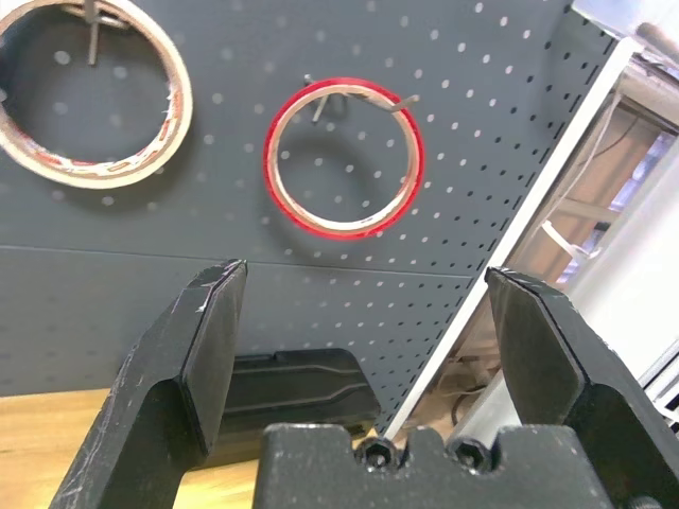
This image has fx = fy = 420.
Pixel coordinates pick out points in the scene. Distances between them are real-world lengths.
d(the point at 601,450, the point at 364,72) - 248 mm.
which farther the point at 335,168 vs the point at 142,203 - The point at 335,168.
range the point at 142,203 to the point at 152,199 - 6 mm.
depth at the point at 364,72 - 270 mm.
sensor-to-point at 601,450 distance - 77 mm.
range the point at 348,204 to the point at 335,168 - 32 mm.
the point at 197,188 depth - 265 mm.
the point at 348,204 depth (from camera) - 317 mm.
